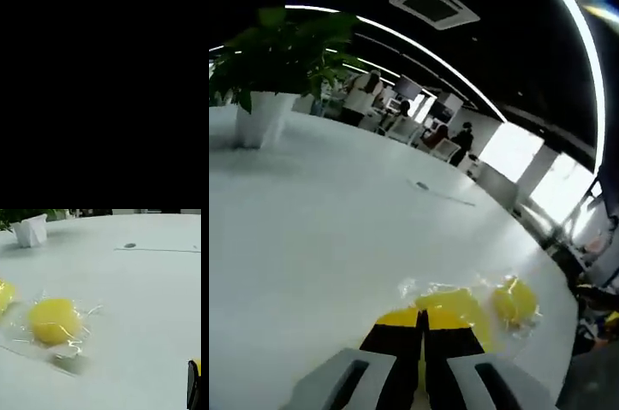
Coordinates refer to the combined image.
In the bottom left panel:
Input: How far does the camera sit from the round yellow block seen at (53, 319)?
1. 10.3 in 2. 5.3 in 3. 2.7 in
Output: 1
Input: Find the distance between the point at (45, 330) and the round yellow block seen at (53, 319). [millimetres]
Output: 20 mm
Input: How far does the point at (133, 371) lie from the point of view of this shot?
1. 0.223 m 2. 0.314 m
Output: 1
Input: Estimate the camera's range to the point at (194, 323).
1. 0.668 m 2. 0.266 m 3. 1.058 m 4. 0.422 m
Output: 2
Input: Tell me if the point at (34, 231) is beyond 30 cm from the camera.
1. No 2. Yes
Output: 2
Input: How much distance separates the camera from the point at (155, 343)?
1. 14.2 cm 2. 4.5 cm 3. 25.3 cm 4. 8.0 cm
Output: 3
